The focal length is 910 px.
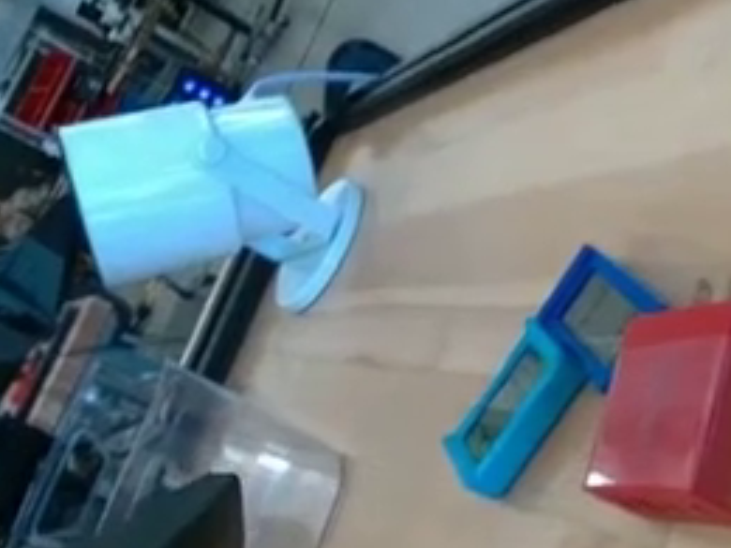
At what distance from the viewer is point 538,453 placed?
32.6 cm

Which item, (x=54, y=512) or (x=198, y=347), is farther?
(x=198, y=347)

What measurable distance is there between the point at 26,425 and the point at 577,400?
0.483 metres

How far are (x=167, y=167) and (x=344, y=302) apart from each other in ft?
0.449

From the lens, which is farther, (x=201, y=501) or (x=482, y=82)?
(x=482, y=82)

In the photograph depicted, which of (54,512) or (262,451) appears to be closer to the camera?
(262,451)

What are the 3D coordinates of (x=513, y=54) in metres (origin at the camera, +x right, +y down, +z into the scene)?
(0.085, -0.124, 0.527)

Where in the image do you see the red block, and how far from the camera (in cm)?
(695, 414), 22.9 cm

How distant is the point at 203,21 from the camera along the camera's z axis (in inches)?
216.43

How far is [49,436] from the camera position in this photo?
70.5 cm

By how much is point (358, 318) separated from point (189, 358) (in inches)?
11.45

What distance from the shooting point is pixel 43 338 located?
0.588 metres

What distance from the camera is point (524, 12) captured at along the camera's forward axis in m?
0.489

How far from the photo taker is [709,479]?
0.222 metres

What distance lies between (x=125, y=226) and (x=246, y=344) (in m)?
0.188

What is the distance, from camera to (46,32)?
501.5cm

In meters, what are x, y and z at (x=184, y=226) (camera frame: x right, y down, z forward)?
(-0.113, -0.029, 0.593)

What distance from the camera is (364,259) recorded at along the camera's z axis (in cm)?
58.3
